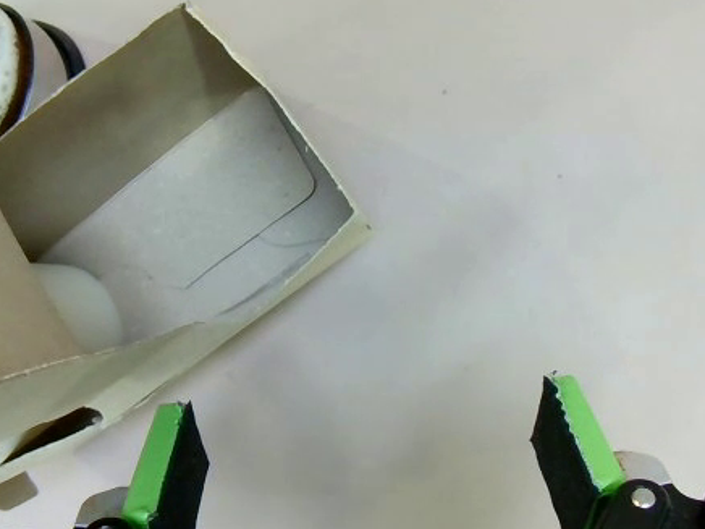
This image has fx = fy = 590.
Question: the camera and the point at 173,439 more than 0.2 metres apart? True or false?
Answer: False

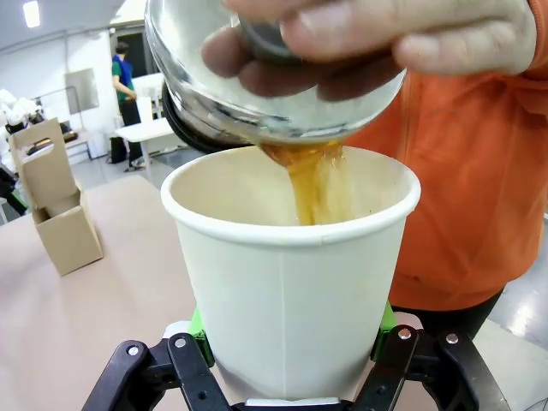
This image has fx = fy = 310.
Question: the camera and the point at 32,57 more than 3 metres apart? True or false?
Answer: True

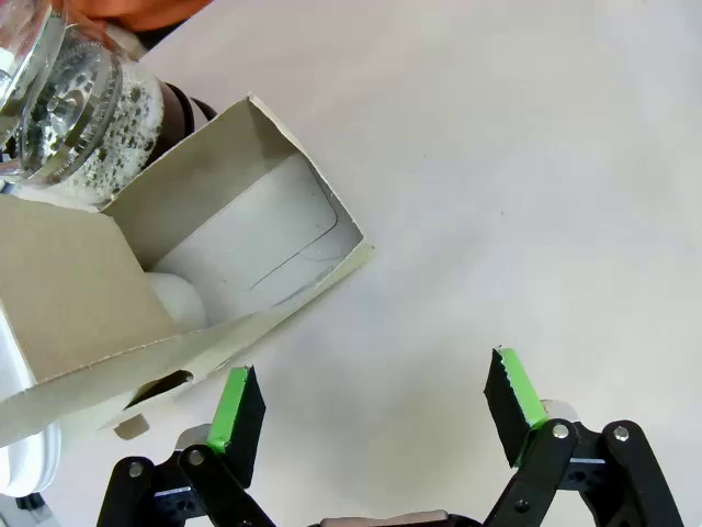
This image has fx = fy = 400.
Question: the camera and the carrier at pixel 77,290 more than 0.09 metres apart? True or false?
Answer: True

